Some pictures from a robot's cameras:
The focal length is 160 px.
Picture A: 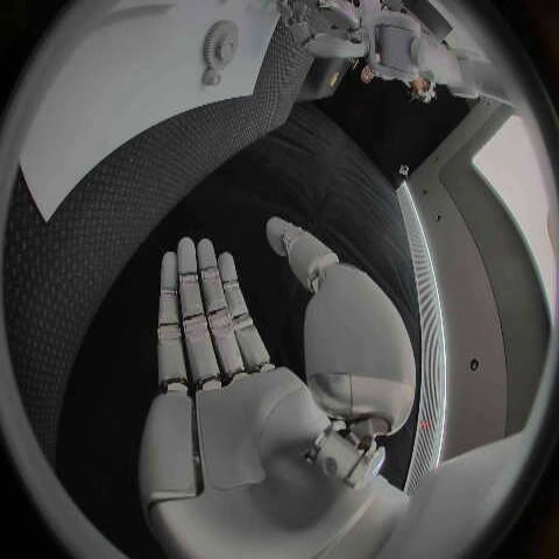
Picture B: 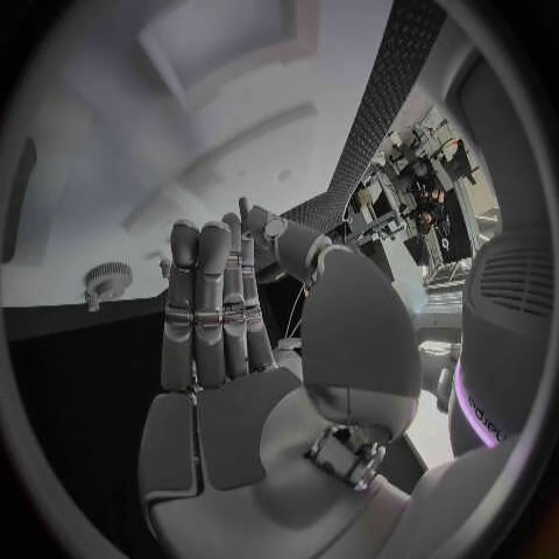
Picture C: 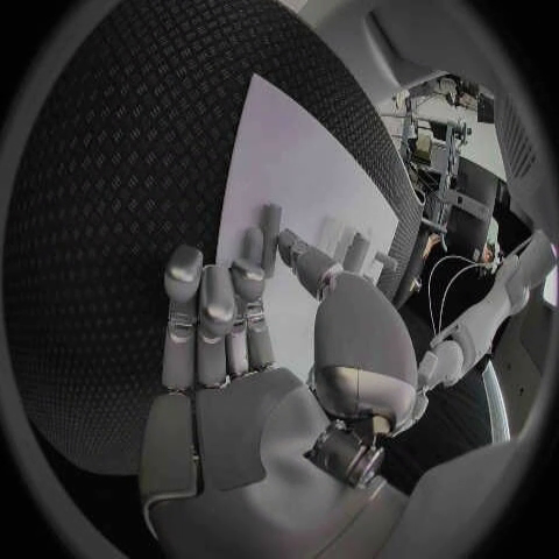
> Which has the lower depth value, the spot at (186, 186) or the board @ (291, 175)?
the spot at (186, 186)
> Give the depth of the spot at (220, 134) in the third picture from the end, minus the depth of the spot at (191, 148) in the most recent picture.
18.3 centimetres
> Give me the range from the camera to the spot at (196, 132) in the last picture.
around 7.8 centimetres
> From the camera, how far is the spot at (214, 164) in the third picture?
around 9.4 centimetres
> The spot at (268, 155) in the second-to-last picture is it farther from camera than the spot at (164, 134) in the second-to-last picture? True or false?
true
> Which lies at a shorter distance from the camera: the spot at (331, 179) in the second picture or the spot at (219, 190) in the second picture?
the spot at (219, 190) in the second picture
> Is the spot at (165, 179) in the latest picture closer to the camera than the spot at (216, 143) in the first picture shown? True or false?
true
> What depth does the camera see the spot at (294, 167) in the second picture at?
around 15.1 centimetres
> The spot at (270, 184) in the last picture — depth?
around 11.8 centimetres
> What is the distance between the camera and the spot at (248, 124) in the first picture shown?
around 34.1 centimetres
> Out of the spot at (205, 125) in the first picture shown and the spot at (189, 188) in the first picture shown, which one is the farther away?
the spot at (189, 188) in the first picture shown
